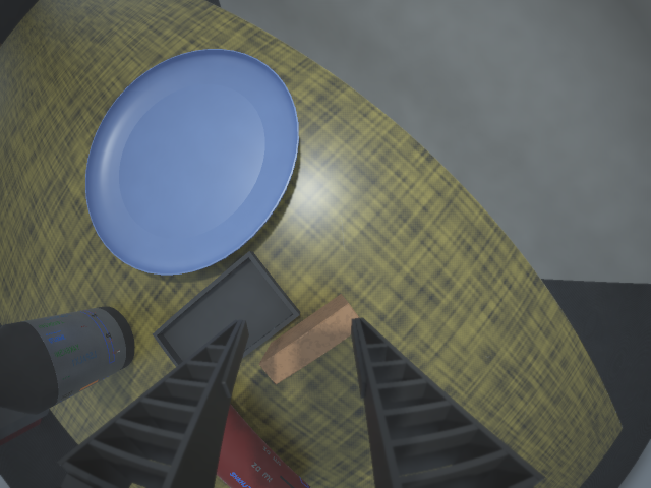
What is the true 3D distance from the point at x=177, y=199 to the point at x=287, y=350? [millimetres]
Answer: approximately 156 mm
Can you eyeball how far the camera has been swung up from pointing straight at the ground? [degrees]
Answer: approximately 4°
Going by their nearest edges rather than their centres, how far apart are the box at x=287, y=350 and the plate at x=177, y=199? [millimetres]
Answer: approximately 72 mm
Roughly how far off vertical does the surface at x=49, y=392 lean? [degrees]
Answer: approximately 0°
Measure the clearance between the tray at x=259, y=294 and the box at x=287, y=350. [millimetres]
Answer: approximately 5 mm
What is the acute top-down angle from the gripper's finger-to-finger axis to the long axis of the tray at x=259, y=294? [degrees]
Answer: approximately 37°
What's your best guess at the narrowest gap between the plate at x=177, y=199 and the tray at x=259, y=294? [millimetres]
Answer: approximately 7 mm
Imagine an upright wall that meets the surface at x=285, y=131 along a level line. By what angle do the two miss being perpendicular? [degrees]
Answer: approximately 26°
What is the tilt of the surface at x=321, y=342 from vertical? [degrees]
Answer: approximately 90°
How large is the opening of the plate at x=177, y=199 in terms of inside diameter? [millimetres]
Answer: approximately 209 mm
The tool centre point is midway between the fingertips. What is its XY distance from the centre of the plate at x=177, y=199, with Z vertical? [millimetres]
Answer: approximately 164 mm
